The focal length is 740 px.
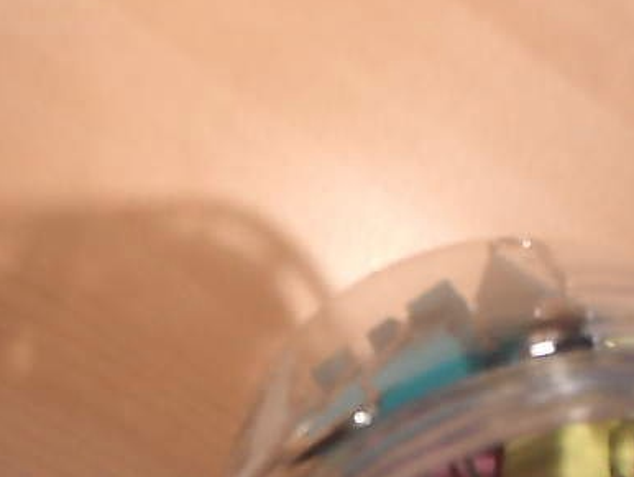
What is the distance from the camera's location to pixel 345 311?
217 millimetres

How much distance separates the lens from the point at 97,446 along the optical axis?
0.650 ft

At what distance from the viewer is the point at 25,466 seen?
0.193 m

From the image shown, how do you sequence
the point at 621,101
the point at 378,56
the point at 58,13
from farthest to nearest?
1. the point at 621,101
2. the point at 378,56
3. the point at 58,13

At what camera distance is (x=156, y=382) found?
202 mm

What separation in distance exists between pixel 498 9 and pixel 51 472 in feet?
0.603

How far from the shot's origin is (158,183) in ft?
0.655

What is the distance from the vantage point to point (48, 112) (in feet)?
0.624

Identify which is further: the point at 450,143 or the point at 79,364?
the point at 450,143

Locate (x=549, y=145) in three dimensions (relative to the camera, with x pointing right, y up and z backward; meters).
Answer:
(0.072, 0.029, -0.236)

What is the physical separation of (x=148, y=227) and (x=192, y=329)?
0.031 m

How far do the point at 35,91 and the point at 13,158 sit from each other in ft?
0.060

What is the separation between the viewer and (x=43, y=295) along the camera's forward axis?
0.192m

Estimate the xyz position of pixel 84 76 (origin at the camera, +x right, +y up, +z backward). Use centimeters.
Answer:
(-6.1, 4.3, -19.3)

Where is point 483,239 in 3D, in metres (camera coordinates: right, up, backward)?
(0.050, 0.000, -0.230)

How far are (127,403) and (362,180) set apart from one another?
0.091 m

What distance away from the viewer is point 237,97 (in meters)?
0.205

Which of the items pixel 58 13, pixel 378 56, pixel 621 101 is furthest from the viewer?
pixel 621 101

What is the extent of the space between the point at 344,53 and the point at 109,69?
66 millimetres

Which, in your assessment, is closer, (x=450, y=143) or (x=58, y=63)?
(x=58, y=63)

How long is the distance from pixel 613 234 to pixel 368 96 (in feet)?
0.303

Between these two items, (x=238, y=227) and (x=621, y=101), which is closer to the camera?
(x=238, y=227)

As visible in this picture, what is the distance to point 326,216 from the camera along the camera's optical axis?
0.215 meters
